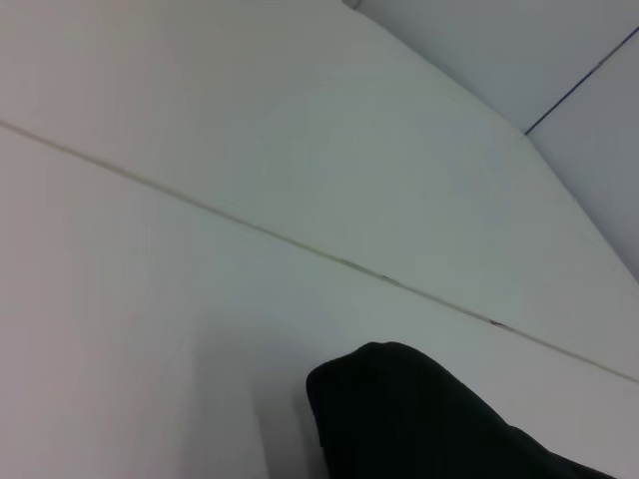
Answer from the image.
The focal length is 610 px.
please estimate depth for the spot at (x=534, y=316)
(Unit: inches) Maybe 19.2 inches.
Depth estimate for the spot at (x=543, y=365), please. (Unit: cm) It's about 43.6 centimeters away.
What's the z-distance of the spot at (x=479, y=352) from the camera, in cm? Close to 38.5 centimeters.
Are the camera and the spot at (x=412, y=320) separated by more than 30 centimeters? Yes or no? Yes.
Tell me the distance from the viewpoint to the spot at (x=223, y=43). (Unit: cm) Close to 45.5 centimeters.
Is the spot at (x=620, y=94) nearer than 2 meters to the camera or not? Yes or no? Yes.
